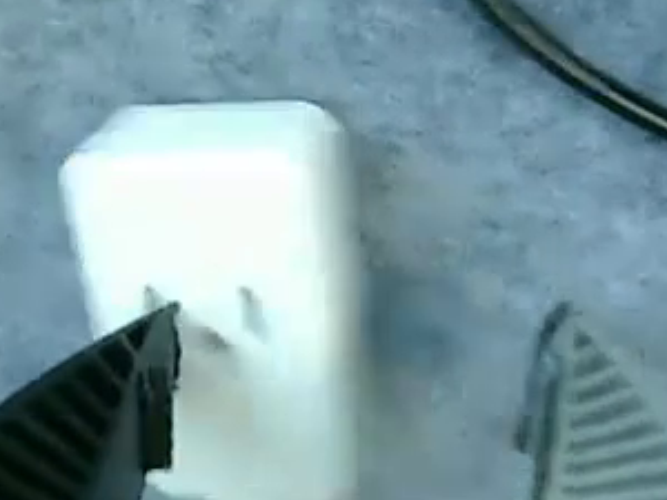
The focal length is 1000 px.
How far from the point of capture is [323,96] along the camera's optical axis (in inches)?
4.42

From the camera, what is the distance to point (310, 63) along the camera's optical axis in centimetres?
11.0

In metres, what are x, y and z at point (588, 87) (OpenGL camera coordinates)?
(0.027, 0.018, -0.112)

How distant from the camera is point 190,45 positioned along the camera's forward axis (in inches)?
4.26

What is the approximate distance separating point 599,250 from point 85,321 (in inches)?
2.47

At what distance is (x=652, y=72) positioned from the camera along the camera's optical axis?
0.113 m

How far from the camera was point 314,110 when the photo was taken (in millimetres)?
112

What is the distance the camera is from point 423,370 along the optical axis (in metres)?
0.131

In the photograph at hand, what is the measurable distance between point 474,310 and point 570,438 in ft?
0.084

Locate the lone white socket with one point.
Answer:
(225,270)

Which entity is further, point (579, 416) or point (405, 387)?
point (405, 387)

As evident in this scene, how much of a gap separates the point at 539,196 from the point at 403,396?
3.2 cm

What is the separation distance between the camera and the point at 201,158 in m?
0.106

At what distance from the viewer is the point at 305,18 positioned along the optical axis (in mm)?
108

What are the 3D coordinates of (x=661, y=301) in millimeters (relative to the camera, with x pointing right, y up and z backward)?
(39, -6, -127)

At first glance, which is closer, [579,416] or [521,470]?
[579,416]

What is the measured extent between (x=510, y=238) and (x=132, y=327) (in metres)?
0.046
